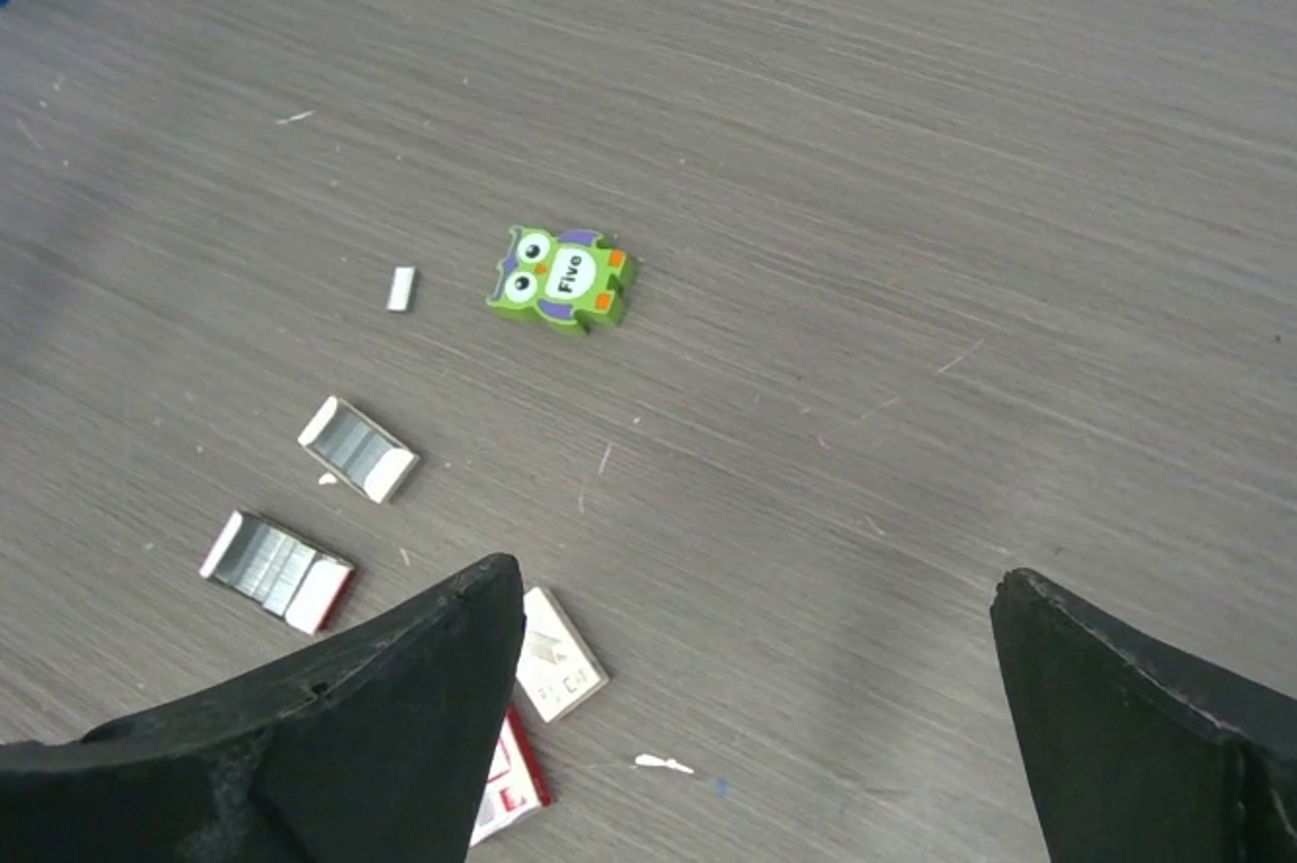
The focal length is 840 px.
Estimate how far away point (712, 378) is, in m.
0.421
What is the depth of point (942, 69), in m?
0.439
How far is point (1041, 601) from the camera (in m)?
0.118
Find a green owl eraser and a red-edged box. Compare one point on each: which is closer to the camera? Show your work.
Green owl eraser: pixel (564, 271), depth ~ 43.0 cm
Red-edged box: pixel (518, 793), depth ~ 37.6 cm
Depths: 37.6 < 43.0
Closer: red-edged box
